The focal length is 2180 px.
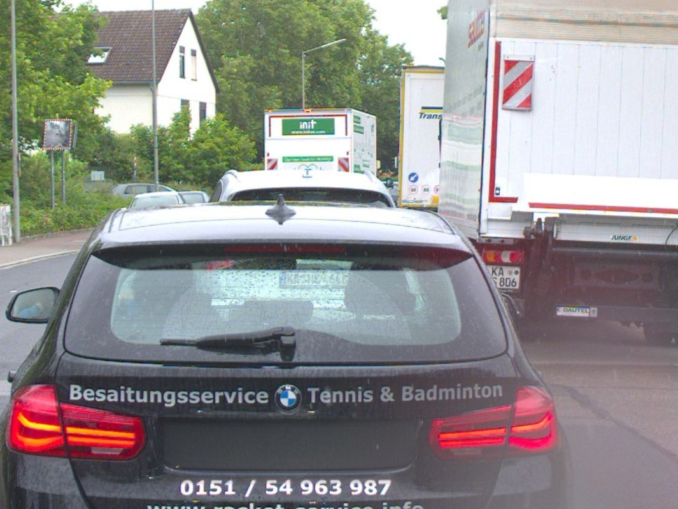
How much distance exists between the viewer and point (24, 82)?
67.1 metres

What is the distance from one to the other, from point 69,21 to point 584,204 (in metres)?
49.4

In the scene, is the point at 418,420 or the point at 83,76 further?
the point at 83,76

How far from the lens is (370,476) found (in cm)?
593

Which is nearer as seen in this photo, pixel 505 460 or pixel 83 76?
pixel 505 460

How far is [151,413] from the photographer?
5.82 meters

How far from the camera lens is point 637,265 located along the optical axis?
866 inches

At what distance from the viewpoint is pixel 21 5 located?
6676 cm

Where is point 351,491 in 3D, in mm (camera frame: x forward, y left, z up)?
(5926, -35, -637)

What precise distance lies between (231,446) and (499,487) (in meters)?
0.72

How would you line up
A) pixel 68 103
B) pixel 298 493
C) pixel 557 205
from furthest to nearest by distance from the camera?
pixel 68 103 > pixel 557 205 > pixel 298 493

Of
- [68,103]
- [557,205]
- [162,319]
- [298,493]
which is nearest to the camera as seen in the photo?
[298,493]

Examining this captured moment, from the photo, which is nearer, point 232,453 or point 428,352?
point 232,453

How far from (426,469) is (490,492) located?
0.61 ft

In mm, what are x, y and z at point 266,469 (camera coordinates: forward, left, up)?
(5807, 193, -568)

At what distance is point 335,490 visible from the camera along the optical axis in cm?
593

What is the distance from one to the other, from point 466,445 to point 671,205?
13.4 meters

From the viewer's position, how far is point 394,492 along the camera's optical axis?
5.82 meters

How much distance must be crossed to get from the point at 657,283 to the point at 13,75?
4825 centimetres

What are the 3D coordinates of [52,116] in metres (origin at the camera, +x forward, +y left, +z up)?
(65.36, 8.60, 4.11)

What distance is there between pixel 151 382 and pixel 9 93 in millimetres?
60455

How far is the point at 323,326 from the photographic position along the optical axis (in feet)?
20.3

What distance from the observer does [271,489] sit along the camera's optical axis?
233 inches
